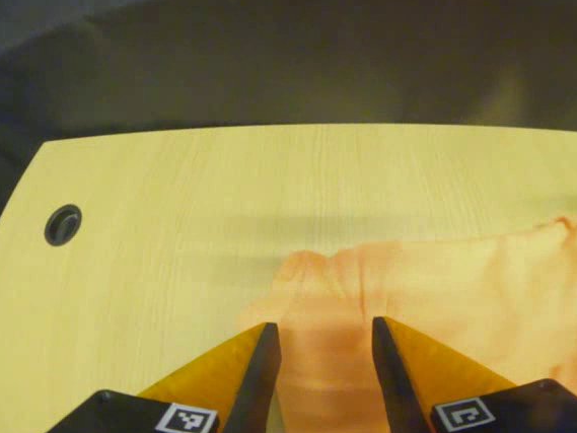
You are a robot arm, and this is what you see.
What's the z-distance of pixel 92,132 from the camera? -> Looks like 44.6 centimetres.
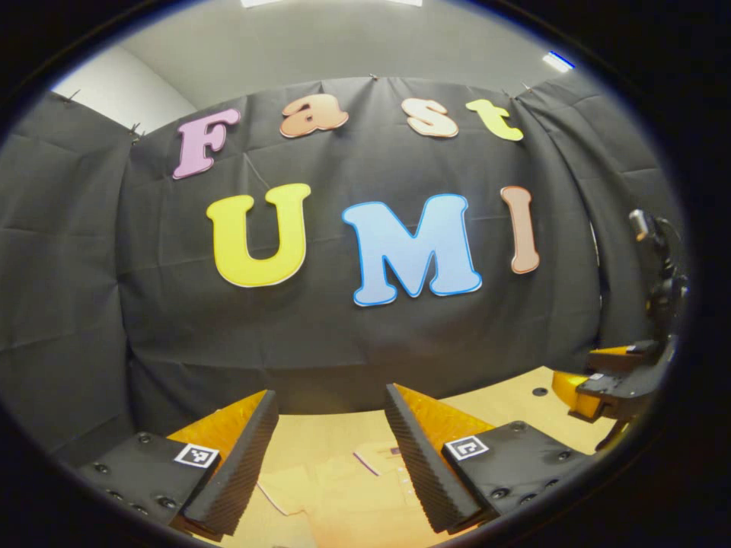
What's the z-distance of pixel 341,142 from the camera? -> Looks like 88.1 centimetres.
